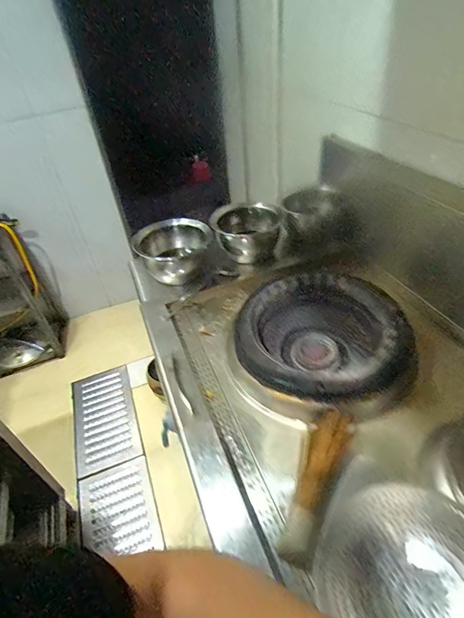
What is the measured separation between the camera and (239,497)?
2.295ft

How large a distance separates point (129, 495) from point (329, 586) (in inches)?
43.48

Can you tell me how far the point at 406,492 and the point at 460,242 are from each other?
3.040 ft

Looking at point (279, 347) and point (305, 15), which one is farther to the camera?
point (305, 15)

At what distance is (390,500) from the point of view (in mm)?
629

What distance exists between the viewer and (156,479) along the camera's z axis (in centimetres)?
150.1

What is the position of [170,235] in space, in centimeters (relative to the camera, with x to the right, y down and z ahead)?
(-21.5, -25.8, 124.8)

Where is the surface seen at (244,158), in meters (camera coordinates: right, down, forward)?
(0.083, -0.965, 2.269)

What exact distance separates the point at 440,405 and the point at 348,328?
0.329 m

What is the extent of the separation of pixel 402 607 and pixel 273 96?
188.3 cm

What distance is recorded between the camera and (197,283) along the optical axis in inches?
46.75

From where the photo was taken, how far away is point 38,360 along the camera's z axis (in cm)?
196.3

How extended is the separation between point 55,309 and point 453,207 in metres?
2.003

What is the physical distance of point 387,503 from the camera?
2.061ft

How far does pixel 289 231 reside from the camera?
1.278m

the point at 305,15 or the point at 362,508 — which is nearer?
the point at 362,508

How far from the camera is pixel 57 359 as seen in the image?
6.673 ft

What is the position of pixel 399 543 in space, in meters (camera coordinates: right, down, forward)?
(0.285, 0.400, 0.605)

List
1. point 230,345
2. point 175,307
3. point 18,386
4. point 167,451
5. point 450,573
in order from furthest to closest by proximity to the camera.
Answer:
1. point 18,386
2. point 167,451
3. point 175,307
4. point 230,345
5. point 450,573

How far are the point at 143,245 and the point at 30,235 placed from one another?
37.57 inches

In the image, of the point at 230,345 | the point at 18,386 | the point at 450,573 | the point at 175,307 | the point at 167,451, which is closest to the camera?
the point at 450,573

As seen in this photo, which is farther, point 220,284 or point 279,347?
point 220,284

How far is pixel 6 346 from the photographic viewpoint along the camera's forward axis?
6.471 feet
